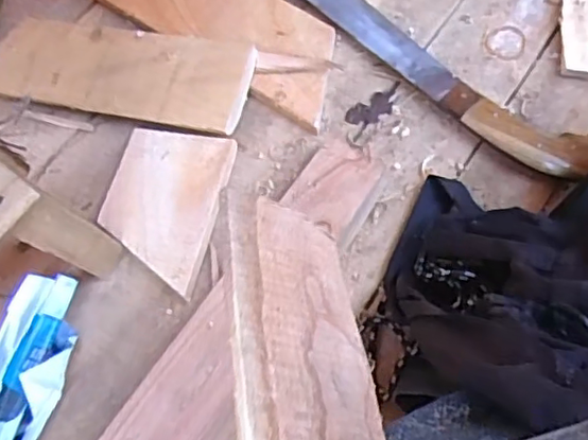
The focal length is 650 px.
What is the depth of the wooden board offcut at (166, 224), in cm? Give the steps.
Edges: (228, 138), (176, 294)
Actual size: about 13.8 cm
Size in pixels = sqrt((228 - 176)^2 + (294 - 138)^2) = 164 px
Distance from the camera = focal length * actual size / size in pixels = 650 * 13.8 / 164 = 54.7 cm
